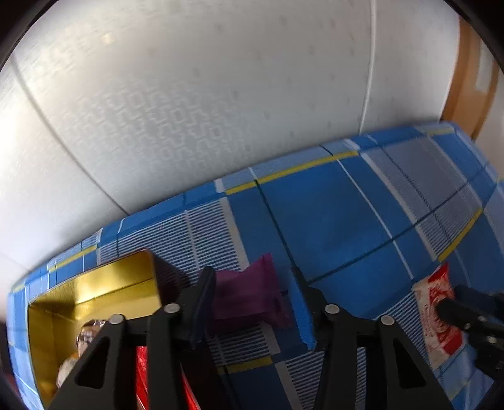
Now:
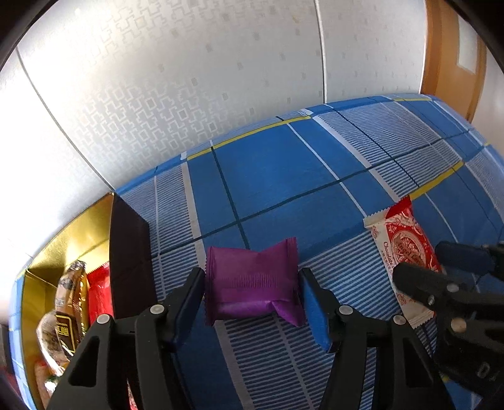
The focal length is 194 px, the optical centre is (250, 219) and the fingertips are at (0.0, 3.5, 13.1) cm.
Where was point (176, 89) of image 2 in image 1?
[212, 102]
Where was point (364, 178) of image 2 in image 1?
[411, 236]
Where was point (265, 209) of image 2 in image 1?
[330, 271]
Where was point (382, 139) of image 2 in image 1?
[423, 187]
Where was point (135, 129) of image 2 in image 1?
[156, 145]
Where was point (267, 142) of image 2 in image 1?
[320, 184]
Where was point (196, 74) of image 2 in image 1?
[238, 86]
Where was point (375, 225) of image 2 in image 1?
[420, 290]
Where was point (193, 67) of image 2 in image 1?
[235, 76]
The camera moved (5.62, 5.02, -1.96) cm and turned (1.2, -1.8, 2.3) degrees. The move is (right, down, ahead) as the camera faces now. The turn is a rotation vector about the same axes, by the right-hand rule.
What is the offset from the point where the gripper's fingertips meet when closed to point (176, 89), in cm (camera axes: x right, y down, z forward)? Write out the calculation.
Same point in image 1: (212, 102)
Lens distortion: too large to triangulate
Depth by eye ~ 19.3 cm
Right of the camera ~ -9.4 cm
Down from the camera ~ -16.5 cm
From the fingertips = (right, down, depth) - fingertips = (-9.4, -16.5, 19.3) - (0.0, 3.5, 13.1) = (-9.4, -20.0, 6.2) cm
Between the fingers? no
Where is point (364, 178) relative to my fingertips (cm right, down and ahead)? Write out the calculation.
Same point in image 1: (411, 236)
Lens distortion: too large to triangulate
Depth by eye ~ 15.4 cm
Right of the camera ~ 10.5 cm
Down from the camera ~ -3.7 cm
From the fingertips = (right, down, depth) - fingertips = (10.5, -3.7, 15.4) - (0.0, 3.5, 13.1) = (10.5, -7.2, 2.3) cm
Between the fingers? no
